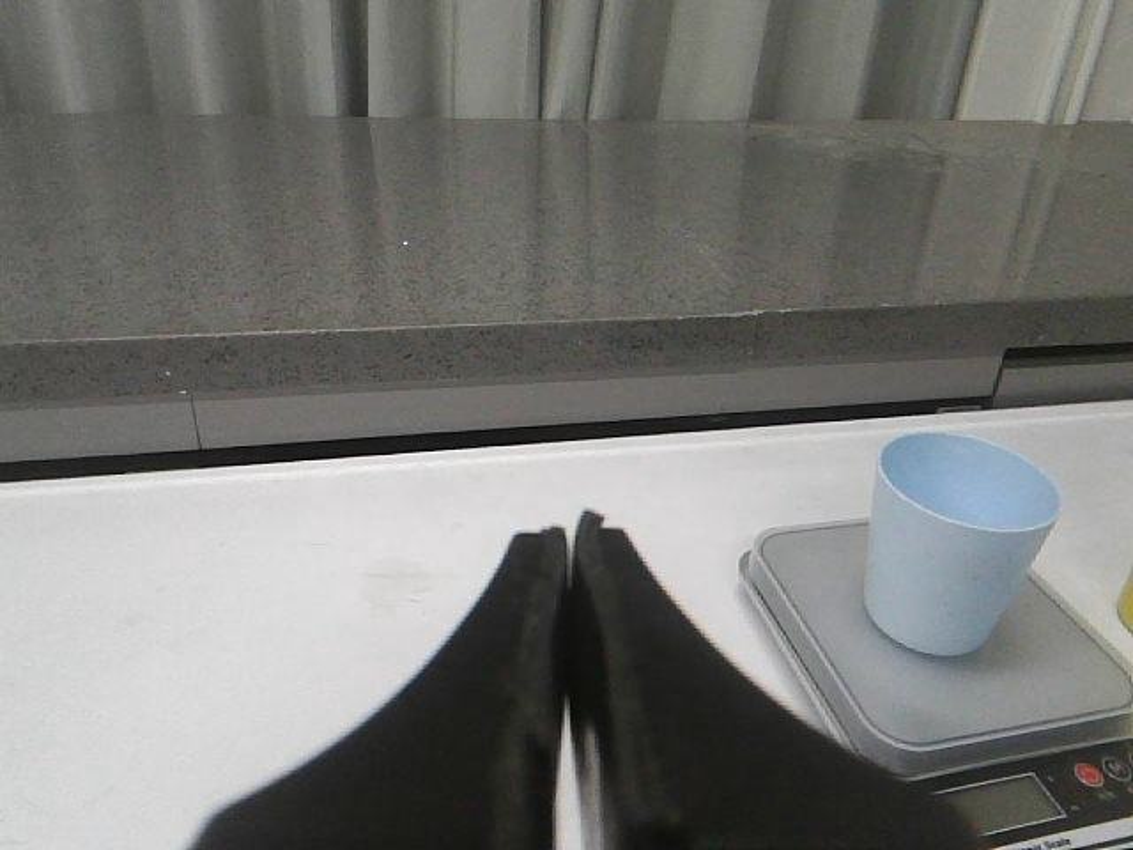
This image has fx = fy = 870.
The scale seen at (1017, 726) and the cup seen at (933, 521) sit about 95 mm from each other.
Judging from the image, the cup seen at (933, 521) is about 100 mm long.
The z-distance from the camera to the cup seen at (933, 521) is 362 mm.
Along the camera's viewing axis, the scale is 368 mm out.
